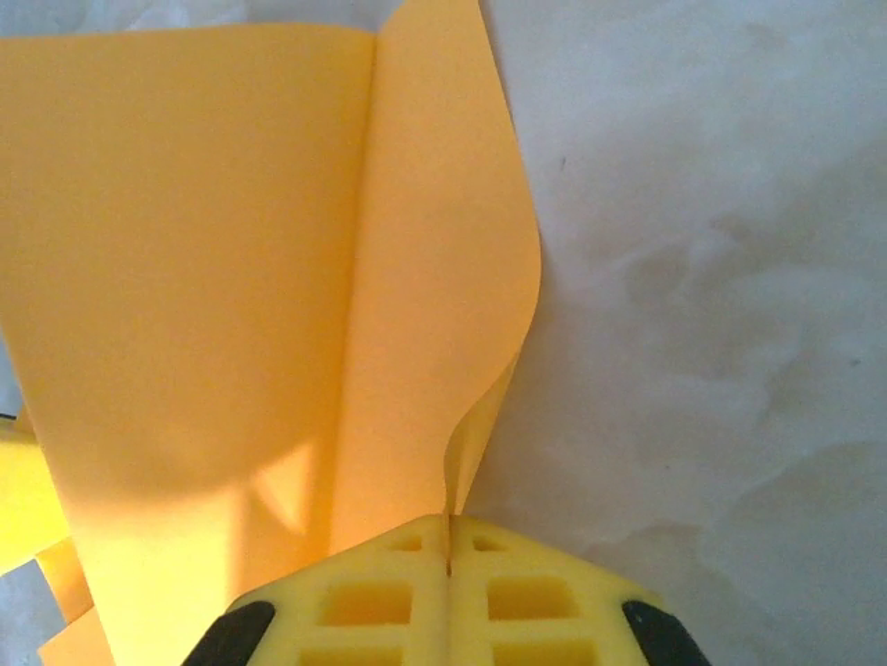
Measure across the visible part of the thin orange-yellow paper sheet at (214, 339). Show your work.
True size ~ 9.2 cm
Endpoints: (12, 360), (532, 307)
Size in pixels = sqrt((532 - 12)**2 + (360 - 307)**2) = 523 px
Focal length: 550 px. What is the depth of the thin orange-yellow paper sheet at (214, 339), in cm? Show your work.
Distance from the camera = focal length * true size / size in pixels = 550 * 9.2 / 523 = 9.7 cm
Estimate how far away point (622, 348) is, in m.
0.083
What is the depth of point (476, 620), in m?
0.060
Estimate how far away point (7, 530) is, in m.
0.115
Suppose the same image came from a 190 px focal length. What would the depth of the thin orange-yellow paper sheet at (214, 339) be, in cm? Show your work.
Distance from the camera = focal length * true size / size in pixels = 190 * 9.2 / 523 = 3.3 cm
